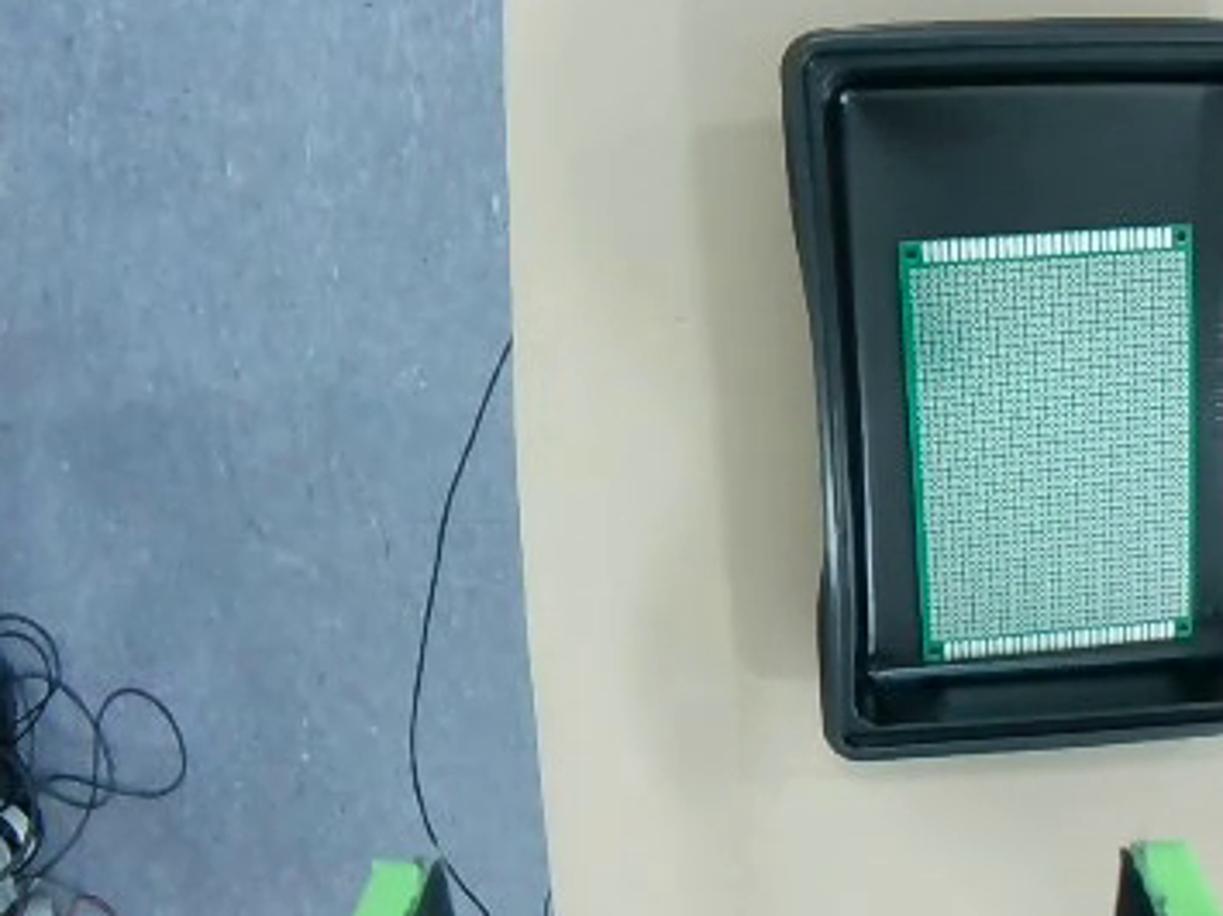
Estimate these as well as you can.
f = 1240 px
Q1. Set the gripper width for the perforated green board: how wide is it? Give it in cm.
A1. 7.9 centimetres

